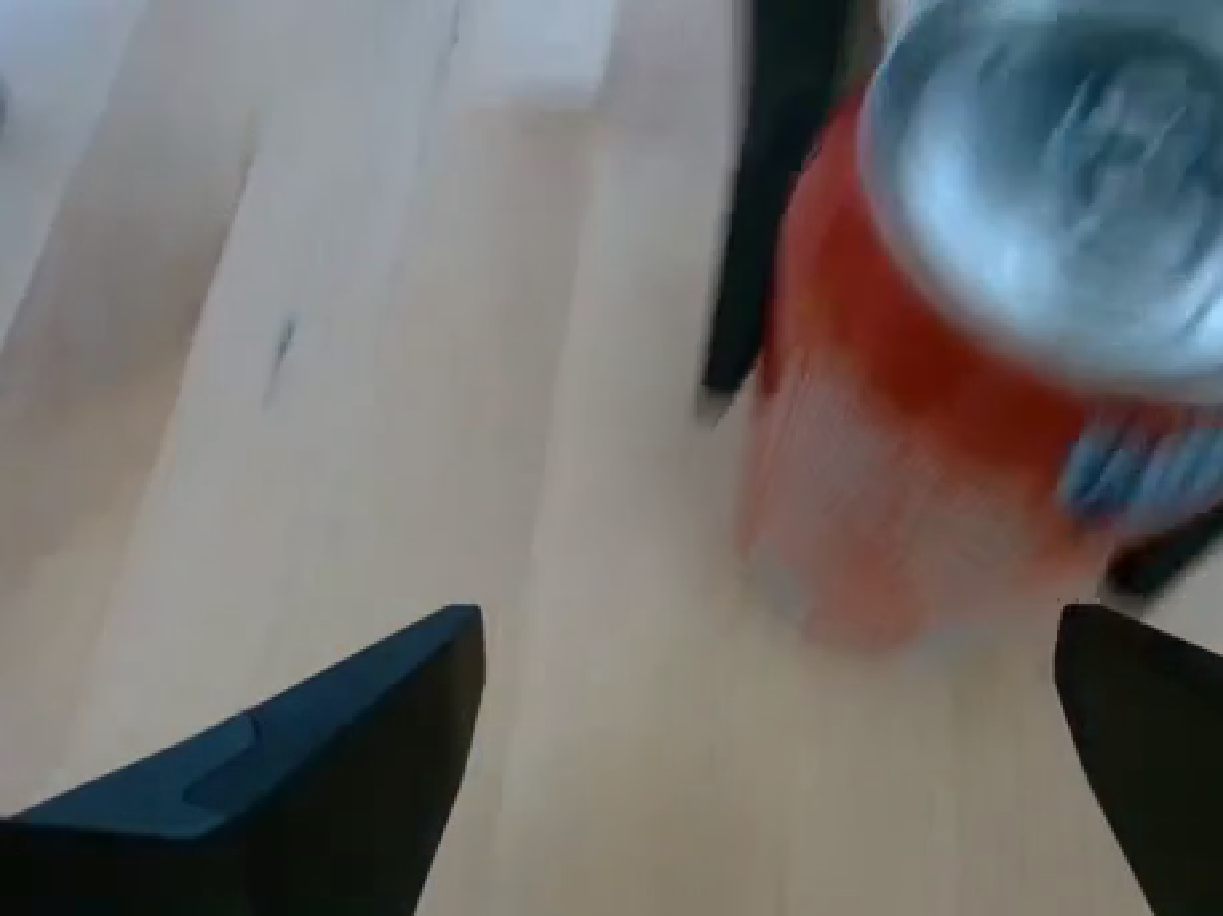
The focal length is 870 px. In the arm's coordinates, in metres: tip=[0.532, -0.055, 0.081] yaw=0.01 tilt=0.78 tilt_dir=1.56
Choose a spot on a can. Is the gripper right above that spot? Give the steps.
Can: pixel (1114, 209)
Spot straight below the gripper: (720, 742)
Offset right in the picture ≈ 0.033 m
Offset up in the picture ≈ 0.035 m
Picture right, in the arm's axes = (cos(yaw), sin(yaw)) = (cos(0.01), sin(0.01)) = (1.000, 0.010)
Picture up, in the arm's axes = (-sin(yaw), cos(yaw)) = (-0.010, 1.000)
Move = offset right × picture right + offset up × picture up = 0.033 × (1.000, 0.010) + 0.035 × (-0.010, 1.000) = (0.033, 0.035) m
New position = tip + move = (0.532, -0.055) + (0.033, 0.035) = (0.565, -0.020) m
Length of the move = √(0.033² + 0.035²) = 0.048 m
Lined up (within 0.02 m)? 0.048 ≥ 0.02, so no
